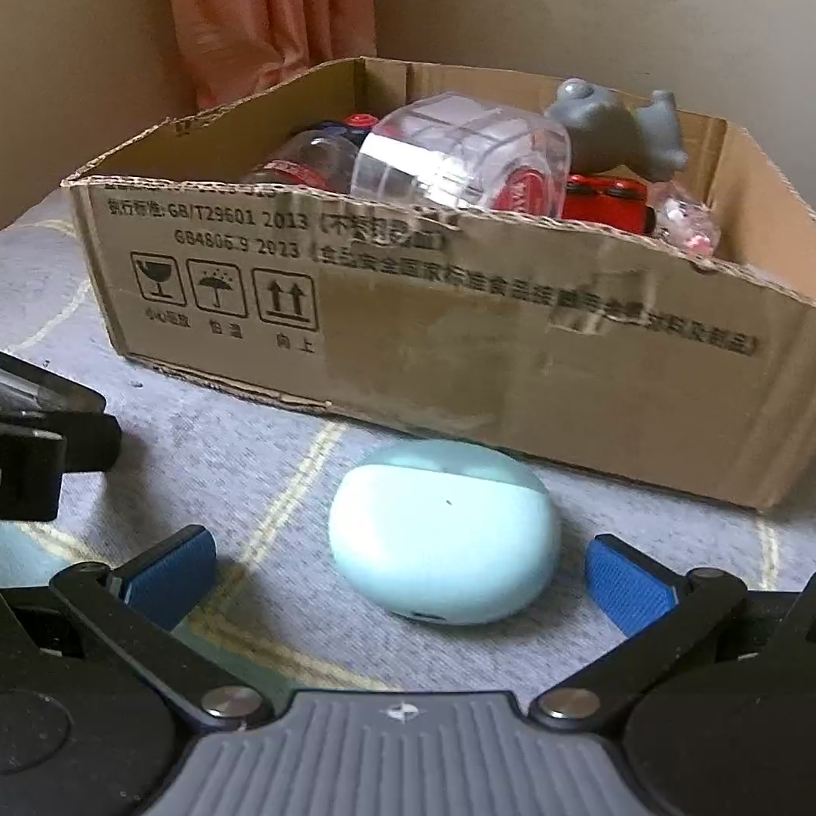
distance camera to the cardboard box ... 15 cm
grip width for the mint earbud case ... 6 cm
